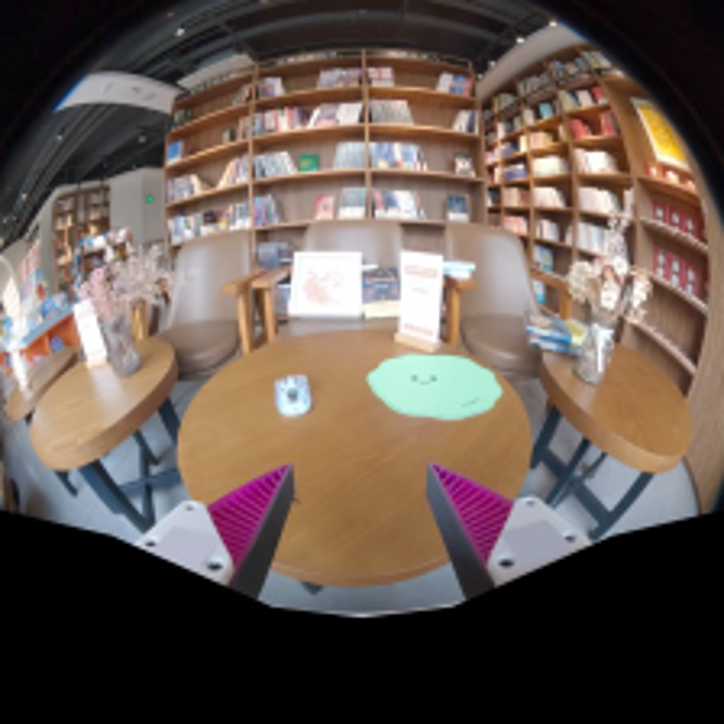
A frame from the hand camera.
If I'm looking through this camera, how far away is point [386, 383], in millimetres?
521mm, roughly.

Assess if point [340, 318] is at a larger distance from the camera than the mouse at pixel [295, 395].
yes

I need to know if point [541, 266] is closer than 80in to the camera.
no

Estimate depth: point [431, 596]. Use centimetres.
53.5cm from the camera.

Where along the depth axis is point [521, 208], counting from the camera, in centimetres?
Point [521, 208] sits about 261.2cm away.

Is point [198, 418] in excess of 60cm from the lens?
no

